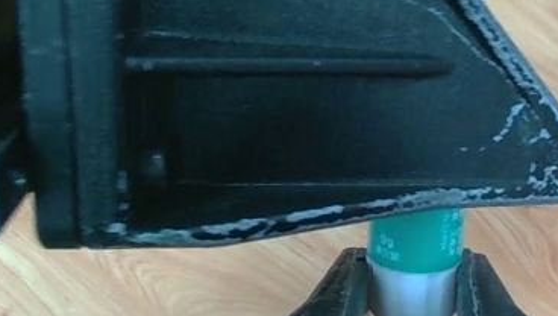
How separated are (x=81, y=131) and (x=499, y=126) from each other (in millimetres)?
64

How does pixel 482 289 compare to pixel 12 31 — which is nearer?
pixel 12 31

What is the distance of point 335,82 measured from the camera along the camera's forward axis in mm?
97

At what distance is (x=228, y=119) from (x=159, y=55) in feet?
0.049

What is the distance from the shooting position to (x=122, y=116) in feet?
0.265

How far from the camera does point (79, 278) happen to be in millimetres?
498

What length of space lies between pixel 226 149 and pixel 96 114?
0.073 feet

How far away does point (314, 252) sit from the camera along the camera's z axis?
478 mm

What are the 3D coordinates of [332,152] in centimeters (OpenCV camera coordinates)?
(0.9, -0.1, 10.1)

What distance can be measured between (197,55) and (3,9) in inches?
0.86

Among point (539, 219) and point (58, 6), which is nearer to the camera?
point (58, 6)

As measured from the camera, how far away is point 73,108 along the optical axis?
0.080 meters

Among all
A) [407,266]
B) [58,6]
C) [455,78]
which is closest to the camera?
[58,6]

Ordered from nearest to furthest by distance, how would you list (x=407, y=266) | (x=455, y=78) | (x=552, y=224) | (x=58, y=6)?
(x=58, y=6), (x=455, y=78), (x=407, y=266), (x=552, y=224)

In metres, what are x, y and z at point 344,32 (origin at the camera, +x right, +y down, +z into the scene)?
(0.010, -0.018, 0.095)

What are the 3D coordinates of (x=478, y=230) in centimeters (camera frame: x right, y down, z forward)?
(14.8, 5.3, 46.4)

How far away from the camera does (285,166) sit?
0.100 meters

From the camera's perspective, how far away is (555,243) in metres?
0.450

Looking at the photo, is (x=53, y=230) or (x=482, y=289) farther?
(x=482, y=289)

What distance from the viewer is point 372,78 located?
0.098 m

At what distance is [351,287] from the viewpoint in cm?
11.6
